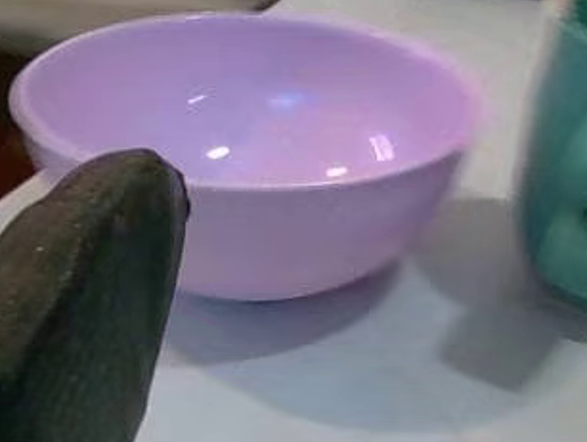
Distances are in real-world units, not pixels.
Prompt: Calculate the distance from the point at x=431, y=180 to the point at x=318, y=100. Roughly is fine.
Response: approximately 10 centimeters

Prompt: Give the depth of the point at x=339, y=353 relative to the camera. Roughly is fine.
Response: approximately 24 centimeters

Prompt: Say how far the point at x=312, y=157 is from the point at x=566, y=16. Roughly is fine.
Response: approximately 11 centimeters

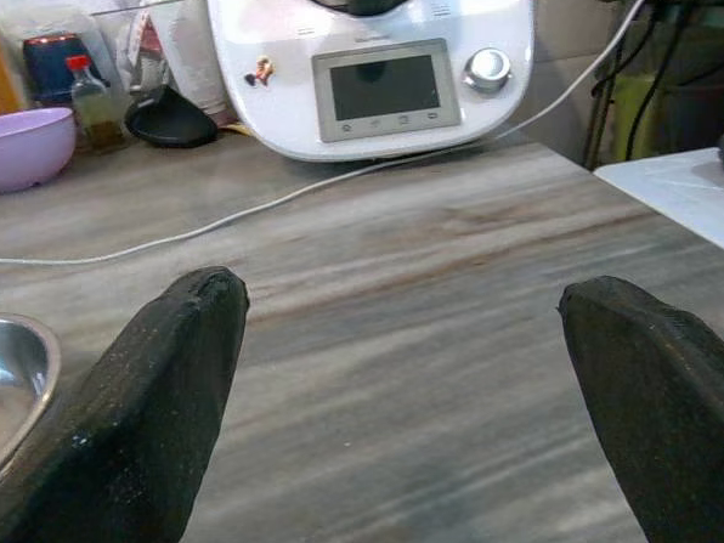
Prompt: Calculate the distance from the point at x=462, y=21 to the point at x=510, y=492. Roughly is fine.
Response: approximately 41 centimeters

Prompt: Give the depth of the point at x=514, y=199 relative to the camera. Roughly is fine.
Response: approximately 36 centimeters

Prompt: Say how far the point at x=514, y=199 is from the point at x=631, y=409. Roughly is fine.
Response: approximately 30 centimeters

